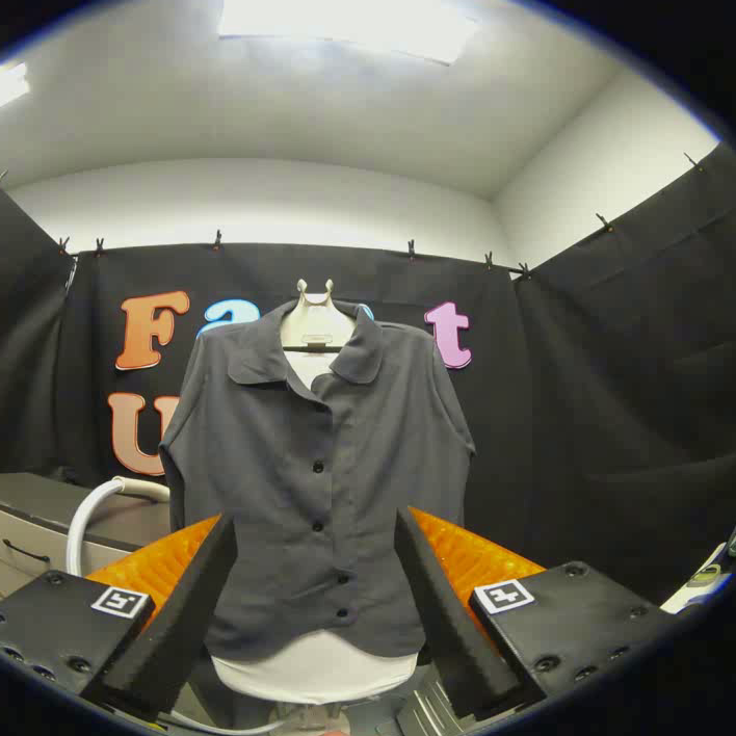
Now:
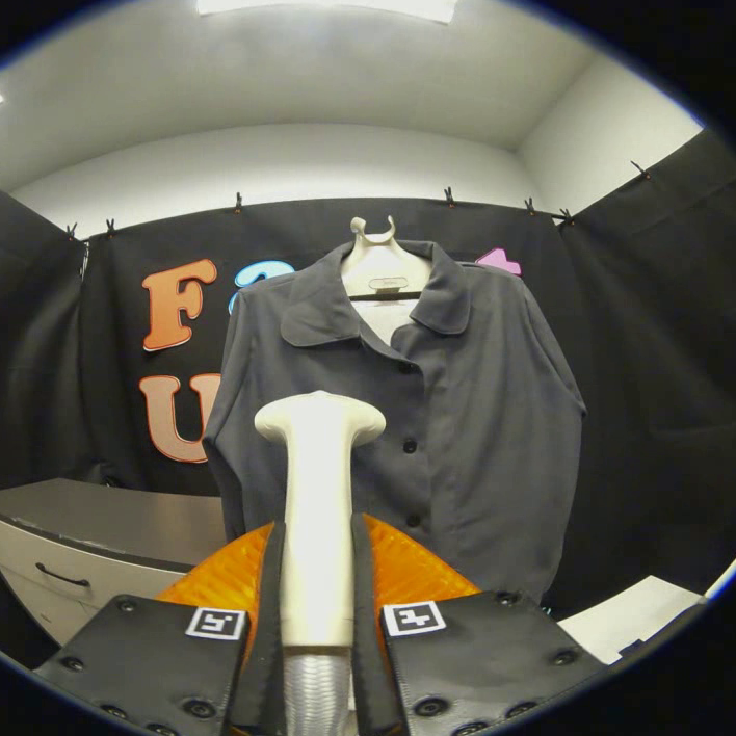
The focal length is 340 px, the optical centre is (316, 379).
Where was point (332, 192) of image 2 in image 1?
[304, 237]
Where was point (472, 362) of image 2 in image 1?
[377, 406]
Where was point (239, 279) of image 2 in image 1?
[209, 313]
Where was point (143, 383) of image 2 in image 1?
[112, 398]
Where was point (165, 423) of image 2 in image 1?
[127, 437]
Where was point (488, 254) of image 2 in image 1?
[437, 307]
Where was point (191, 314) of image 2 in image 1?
[162, 340]
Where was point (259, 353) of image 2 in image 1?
[209, 386]
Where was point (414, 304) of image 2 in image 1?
[334, 357]
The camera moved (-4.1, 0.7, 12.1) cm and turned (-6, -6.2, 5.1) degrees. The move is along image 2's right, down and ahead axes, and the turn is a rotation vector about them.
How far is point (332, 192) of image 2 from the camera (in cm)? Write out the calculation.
Match in image 1: (304, 237)
Lens distortion: too large to triangulate
Depth by eye: about 125.6 cm
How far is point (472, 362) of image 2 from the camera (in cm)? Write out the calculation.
Match in image 1: (377, 406)
Lens distortion: too large to triangulate
Depth by eye: about 38.7 cm
